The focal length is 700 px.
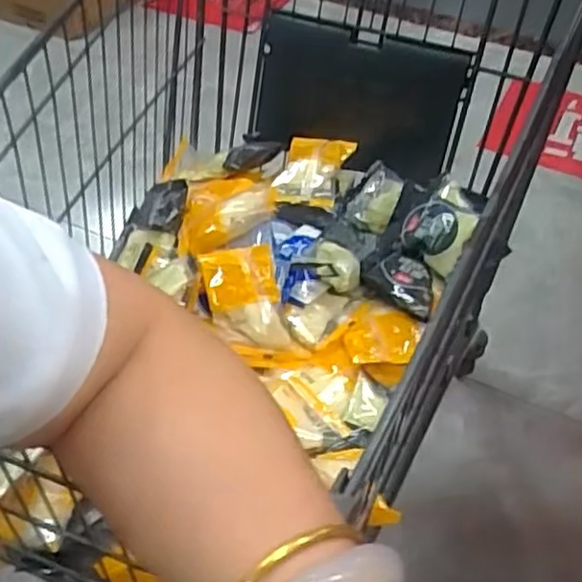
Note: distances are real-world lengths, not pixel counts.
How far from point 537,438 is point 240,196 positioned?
73.0cm

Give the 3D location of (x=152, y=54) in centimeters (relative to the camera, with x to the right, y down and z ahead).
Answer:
(-13.5, -23.2, 67.4)

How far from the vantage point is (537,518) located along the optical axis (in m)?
1.071

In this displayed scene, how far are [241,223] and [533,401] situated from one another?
74.4 cm

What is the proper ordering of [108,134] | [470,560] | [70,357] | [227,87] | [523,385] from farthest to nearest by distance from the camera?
[227,87] → [523,385] → [470,560] → [108,134] → [70,357]

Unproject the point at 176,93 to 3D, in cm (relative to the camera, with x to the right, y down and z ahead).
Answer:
(-12.5, -21.7, 75.7)

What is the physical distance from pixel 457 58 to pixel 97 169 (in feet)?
1.232

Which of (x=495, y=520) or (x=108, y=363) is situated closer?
(x=108, y=363)

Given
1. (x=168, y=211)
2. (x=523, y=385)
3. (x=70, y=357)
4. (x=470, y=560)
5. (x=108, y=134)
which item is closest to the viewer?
(x=70, y=357)

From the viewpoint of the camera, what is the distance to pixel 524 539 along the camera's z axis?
3.456 ft

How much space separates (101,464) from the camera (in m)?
0.268

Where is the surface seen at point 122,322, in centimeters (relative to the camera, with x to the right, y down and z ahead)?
(-6.8, 1.2, 28.2)

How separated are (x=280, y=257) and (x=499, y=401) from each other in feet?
2.133

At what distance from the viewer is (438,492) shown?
1.094 m

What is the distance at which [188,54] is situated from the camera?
755mm

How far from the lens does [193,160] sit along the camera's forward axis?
0.790 meters

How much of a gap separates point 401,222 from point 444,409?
52.9 centimetres

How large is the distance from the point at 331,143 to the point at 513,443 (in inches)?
25.19

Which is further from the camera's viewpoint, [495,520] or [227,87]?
[227,87]

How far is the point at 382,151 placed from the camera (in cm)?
80.7

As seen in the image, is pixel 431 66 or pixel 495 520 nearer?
pixel 431 66

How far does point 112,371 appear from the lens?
0.274m

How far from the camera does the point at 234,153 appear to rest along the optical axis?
776 mm
